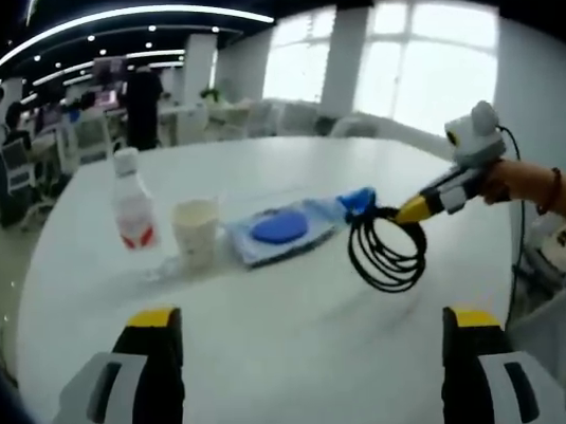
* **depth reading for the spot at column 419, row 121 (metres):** 2.02
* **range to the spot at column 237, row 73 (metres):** 4.82
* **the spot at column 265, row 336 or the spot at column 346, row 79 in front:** spot at column 265, row 336
